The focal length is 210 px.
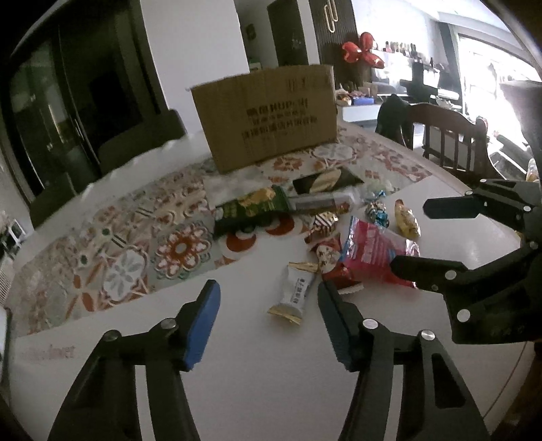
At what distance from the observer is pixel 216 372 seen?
0.125m

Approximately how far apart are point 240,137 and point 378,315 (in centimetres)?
29.4

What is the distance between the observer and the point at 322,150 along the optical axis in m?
0.341

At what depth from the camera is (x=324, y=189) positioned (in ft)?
0.801

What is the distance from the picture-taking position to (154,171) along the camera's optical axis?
1.402ft

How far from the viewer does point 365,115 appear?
197.7cm

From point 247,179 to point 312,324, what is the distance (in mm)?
227

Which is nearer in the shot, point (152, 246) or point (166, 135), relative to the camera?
point (152, 246)

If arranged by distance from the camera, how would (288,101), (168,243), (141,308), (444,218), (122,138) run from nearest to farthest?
(444,218), (141,308), (168,243), (288,101), (122,138)

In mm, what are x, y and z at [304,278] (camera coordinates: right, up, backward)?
(29, -39, -163)

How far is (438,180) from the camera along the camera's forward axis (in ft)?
0.773

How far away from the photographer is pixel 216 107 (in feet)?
0.833

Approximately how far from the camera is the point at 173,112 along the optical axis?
59.4cm

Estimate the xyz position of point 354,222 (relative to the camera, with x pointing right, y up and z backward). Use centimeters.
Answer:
(7.8, 0.8, -17.9)

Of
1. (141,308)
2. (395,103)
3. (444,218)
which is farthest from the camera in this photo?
(395,103)

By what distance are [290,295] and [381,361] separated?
10.3 cm

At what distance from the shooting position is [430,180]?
0.238 meters

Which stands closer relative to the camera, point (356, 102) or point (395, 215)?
point (395, 215)

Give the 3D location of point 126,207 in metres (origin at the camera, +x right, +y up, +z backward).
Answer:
(-0.275, 0.046, -0.333)

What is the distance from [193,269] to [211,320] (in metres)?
0.118

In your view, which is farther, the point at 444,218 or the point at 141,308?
the point at 141,308

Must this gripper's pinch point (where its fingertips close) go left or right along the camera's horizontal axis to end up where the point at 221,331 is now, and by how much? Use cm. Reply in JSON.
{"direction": "left", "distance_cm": 3.8}

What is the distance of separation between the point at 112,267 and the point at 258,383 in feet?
0.774

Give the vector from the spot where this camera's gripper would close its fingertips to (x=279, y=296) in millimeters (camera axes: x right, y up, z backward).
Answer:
(9, -19, -34)

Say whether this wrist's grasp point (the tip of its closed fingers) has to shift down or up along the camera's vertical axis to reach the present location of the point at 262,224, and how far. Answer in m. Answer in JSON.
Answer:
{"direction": "up", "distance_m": 0.042}

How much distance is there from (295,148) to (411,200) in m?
0.211

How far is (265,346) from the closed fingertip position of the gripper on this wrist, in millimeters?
50
